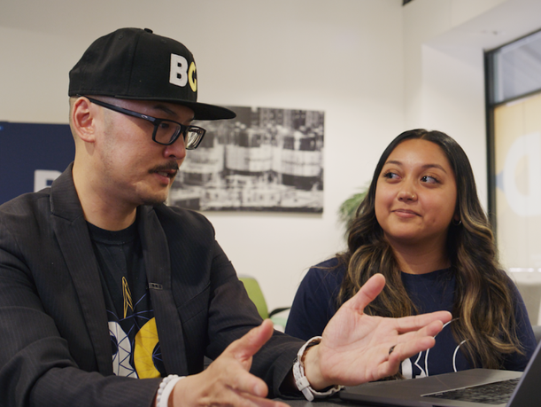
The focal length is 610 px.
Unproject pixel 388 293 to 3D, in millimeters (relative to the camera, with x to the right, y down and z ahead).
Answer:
(342, 263, 1754)

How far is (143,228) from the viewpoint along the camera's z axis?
1493 millimetres

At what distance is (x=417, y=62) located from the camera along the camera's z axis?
5.81m

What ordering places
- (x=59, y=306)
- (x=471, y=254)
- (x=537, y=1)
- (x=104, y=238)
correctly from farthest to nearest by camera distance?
(x=537, y=1) → (x=471, y=254) → (x=104, y=238) → (x=59, y=306)

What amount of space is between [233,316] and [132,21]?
4.66 m

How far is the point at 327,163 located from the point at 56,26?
8.96 feet

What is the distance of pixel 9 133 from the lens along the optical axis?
17.2 ft

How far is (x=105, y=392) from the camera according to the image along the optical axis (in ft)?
3.13

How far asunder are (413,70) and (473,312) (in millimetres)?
4549

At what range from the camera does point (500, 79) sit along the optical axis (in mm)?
5844

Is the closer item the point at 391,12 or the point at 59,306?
the point at 59,306

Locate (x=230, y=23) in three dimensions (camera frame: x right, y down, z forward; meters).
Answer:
(-0.37, -1.69, 5.74)

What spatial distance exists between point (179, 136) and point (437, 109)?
4.67 meters

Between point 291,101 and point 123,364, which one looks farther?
point 291,101

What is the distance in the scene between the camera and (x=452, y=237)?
1.99 meters

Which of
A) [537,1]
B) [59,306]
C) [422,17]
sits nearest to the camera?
[59,306]

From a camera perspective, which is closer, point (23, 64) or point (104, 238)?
point (104, 238)

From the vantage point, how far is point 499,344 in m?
1.61

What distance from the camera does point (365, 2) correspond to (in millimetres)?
5993

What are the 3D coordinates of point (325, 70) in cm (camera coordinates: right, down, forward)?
(53, -129, 589)

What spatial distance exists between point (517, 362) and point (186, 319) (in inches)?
36.6

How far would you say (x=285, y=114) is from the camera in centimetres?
576

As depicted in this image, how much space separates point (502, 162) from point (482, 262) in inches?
167
